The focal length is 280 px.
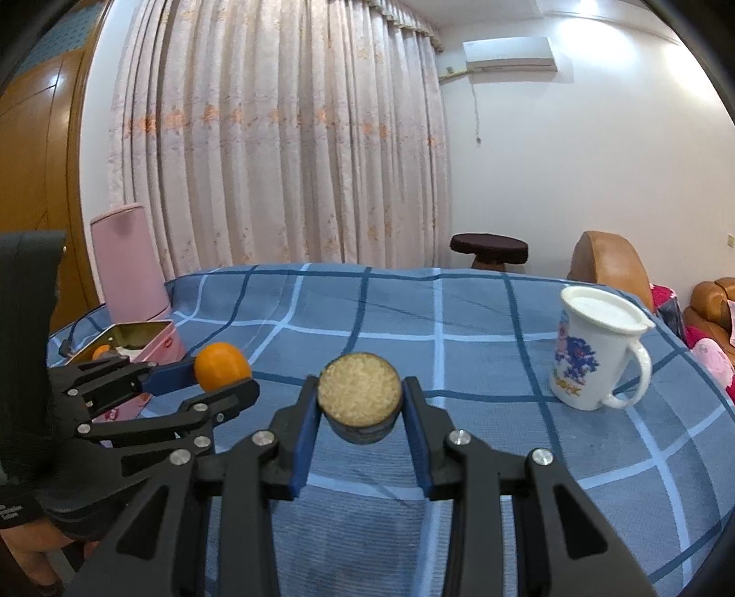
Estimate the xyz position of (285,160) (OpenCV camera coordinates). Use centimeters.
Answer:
(-36.5, -75.8, 120.8)

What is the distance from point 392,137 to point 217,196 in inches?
51.58

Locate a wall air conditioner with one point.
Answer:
(509, 54)

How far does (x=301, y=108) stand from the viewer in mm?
1160

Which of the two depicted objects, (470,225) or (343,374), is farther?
(470,225)

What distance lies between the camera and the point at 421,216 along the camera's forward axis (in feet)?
6.94

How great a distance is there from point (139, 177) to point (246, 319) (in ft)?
2.92

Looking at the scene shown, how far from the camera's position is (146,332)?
32.0 cm

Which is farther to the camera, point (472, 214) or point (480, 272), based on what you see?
point (472, 214)

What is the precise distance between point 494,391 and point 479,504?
0.22 m

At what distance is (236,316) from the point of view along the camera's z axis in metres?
0.42

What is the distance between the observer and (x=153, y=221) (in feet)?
2.74

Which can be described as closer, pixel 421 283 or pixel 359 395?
pixel 359 395

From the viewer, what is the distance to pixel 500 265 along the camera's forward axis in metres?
1.89

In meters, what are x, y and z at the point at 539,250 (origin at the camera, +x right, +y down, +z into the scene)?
(1.557, -0.547, 2.014)

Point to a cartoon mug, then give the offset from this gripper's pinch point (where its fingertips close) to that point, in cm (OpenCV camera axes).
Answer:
(597, 354), offset (19.8, -0.3, 4.1)

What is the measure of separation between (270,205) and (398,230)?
1.05 metres

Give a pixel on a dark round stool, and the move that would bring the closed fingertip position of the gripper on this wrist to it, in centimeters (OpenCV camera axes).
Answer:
(489,246), offset (91.8, -51.5, 165.5)

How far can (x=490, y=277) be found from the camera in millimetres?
369

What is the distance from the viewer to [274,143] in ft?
3.66
